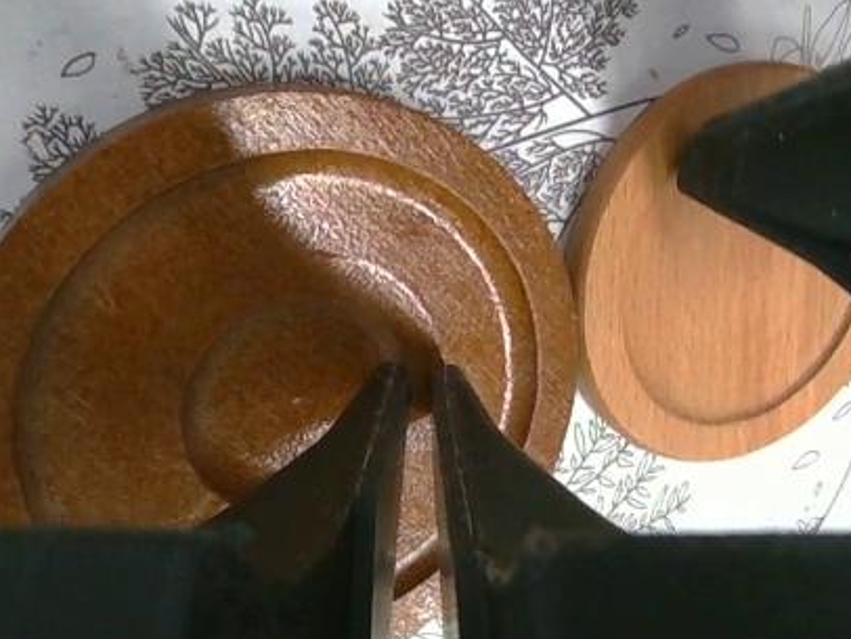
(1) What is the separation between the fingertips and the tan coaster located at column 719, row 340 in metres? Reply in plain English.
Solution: 0.073 meters in a straight line.
